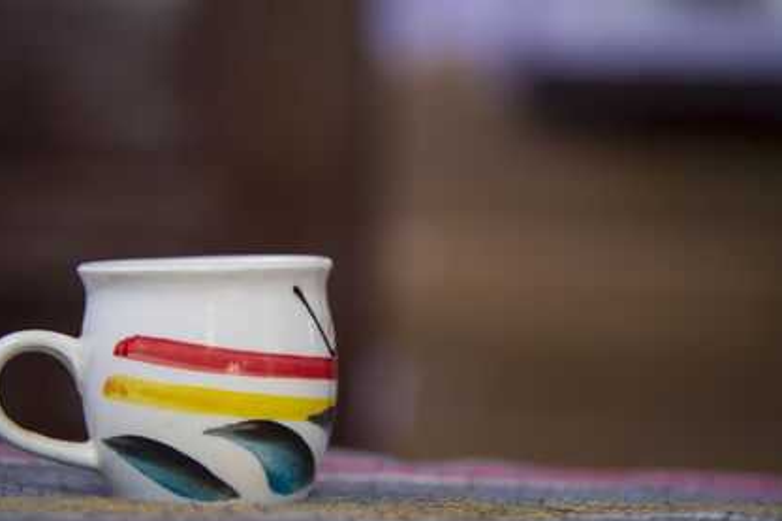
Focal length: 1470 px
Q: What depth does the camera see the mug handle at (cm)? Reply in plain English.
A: 47.4 cm, roughly.
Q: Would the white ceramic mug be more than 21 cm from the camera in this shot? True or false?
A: true
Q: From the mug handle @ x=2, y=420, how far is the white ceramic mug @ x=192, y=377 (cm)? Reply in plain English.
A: Roughly 6.8 cm in a straight line.
